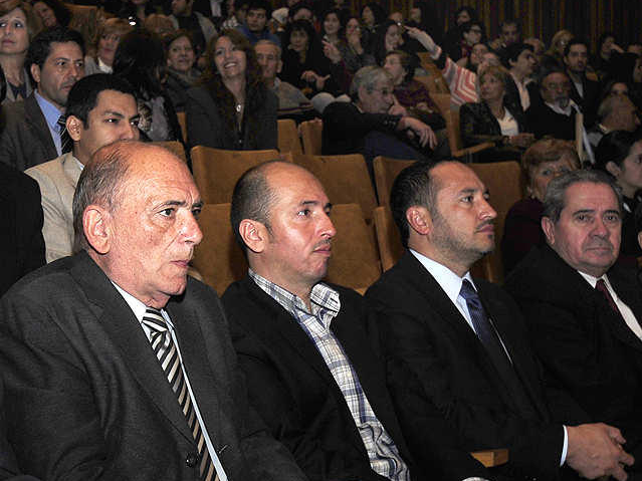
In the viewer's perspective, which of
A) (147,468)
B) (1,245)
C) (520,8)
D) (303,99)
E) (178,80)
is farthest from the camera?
(520,8)

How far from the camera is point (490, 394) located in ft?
8.39

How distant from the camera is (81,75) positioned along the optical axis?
3833mm

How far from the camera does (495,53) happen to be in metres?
10.2

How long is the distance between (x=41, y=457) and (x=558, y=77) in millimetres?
6246

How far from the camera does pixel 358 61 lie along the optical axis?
8693mm

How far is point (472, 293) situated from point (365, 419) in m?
0.55

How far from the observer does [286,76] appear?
7.76 m

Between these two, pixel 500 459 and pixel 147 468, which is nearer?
pixel 147 468

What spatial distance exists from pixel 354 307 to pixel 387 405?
0.24 m

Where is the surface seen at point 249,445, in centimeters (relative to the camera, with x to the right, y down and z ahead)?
(-14, 39, 202)

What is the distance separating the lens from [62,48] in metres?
3.82

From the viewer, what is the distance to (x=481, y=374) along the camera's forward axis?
257 cm

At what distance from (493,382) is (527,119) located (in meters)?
4.65

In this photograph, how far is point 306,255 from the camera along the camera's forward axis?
231cm

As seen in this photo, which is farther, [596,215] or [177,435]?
[596,215]

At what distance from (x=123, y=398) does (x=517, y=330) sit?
130cm

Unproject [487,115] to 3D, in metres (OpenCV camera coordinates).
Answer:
(0.95, -0.72, 6.21)

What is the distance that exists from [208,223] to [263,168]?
2.69ft

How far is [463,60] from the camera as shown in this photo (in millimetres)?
10465

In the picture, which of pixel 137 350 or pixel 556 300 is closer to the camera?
pixel 137 350

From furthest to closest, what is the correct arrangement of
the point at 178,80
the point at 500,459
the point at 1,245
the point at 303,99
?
1. the point at 303,99
2. the point at 178,80
3. the point at 1,245
4. the point at 500,459

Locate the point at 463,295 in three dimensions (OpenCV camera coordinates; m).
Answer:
(0.35, 0.14, 2.68)
